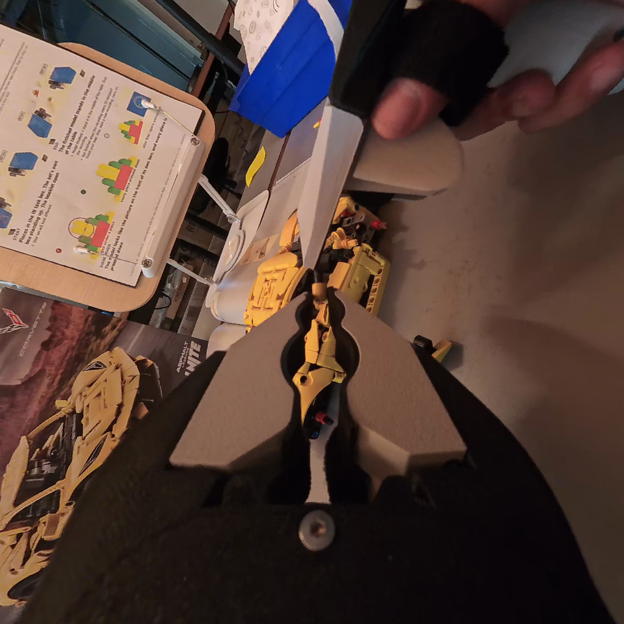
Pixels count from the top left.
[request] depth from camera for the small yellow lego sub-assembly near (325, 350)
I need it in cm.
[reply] 20.7 centimeters, roughly.
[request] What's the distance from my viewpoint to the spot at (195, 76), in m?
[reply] Somewhere near 2.052 meters.
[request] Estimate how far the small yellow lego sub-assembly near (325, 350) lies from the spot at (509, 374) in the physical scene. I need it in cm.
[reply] Approximately 10.9 centimeters.
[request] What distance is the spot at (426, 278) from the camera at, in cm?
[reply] I'd say 20.6 centimeters.
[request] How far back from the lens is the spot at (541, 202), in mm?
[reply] Estimated at 161 millimeters.
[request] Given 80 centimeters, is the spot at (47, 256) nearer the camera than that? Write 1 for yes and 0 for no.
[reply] 1
